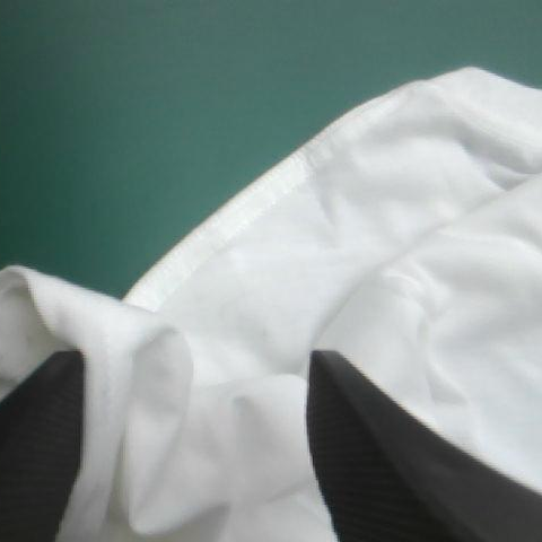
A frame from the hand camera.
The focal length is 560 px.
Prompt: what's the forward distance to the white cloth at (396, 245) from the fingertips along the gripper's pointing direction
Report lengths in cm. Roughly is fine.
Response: 10 centimeters along the approach axis.

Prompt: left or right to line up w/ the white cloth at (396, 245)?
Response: I'm going with right.

